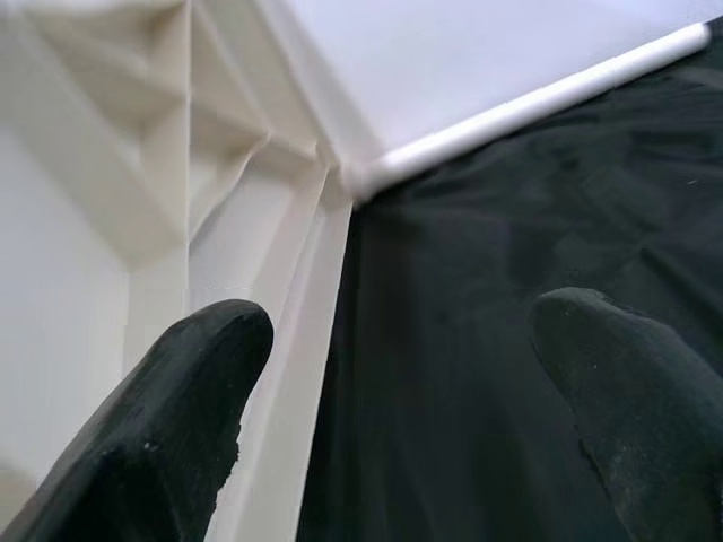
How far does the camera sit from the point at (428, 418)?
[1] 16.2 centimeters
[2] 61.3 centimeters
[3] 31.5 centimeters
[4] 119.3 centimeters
3
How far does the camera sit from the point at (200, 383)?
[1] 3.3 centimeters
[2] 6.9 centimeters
2
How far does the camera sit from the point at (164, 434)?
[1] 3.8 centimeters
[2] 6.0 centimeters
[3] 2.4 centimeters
2
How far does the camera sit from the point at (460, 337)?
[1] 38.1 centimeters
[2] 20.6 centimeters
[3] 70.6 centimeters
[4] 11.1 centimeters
1
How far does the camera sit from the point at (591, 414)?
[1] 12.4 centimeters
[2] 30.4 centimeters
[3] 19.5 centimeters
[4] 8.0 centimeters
4
